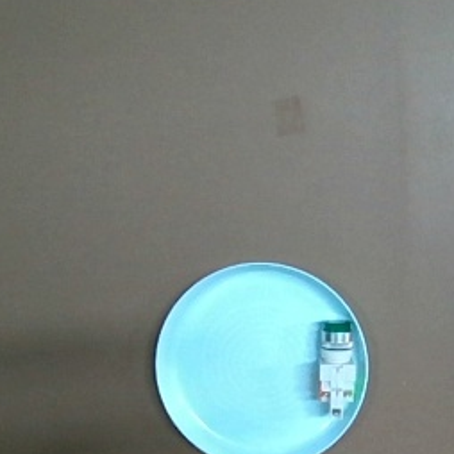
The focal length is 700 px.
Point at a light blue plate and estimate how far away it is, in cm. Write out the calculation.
Position in the image: (236, 351)
Opposite edges: (156, 366), (367, 366)
Span in the image = 367 − 156 = 211 px
Real span ≈ 18.5 cm
Depth = focal length × real span / span in the image = 700 × 18.5 / 211 = 61.4 cm
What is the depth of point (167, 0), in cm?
56.6
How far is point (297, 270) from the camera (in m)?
0.594
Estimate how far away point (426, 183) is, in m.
0.591
